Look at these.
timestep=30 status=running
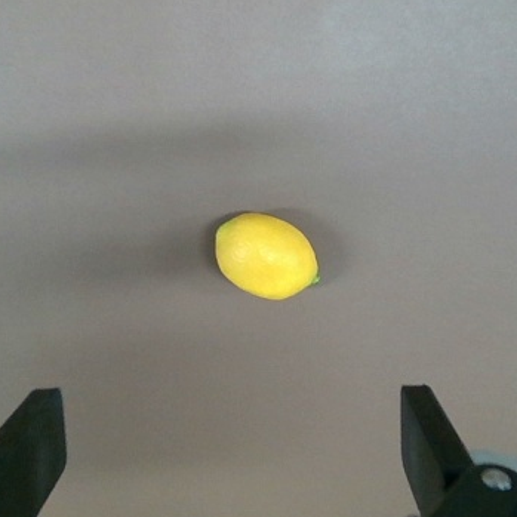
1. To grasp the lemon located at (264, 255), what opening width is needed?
Roughly 7.8 cm.
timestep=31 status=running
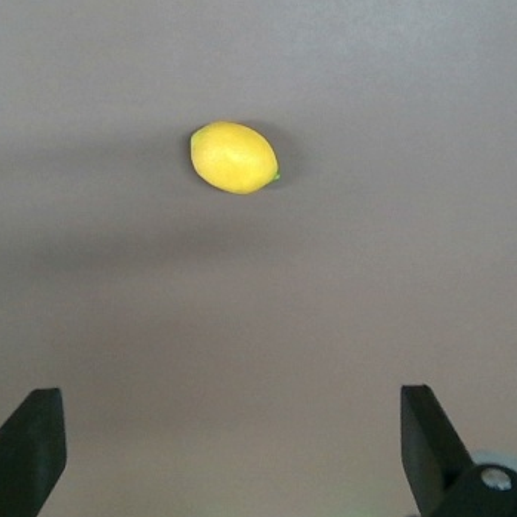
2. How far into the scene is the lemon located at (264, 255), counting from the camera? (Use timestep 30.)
Roughly 43.4 cm.
